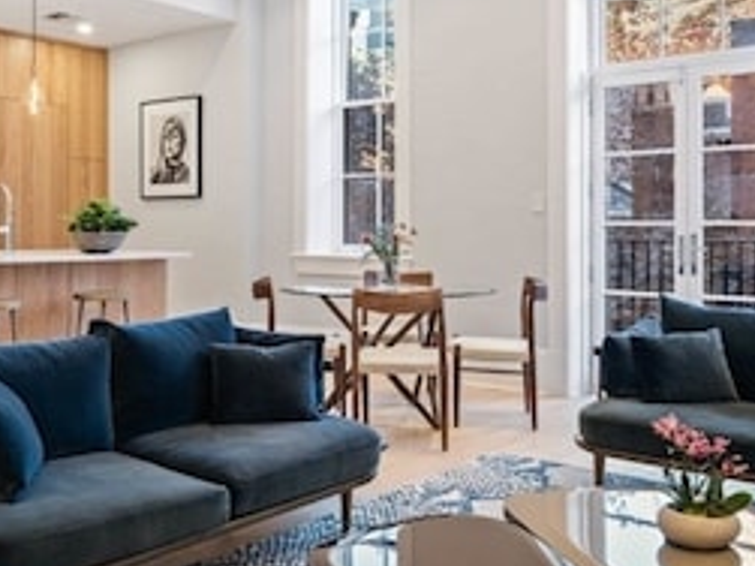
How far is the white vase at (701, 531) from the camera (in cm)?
252.7
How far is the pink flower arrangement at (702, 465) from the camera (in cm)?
257.6
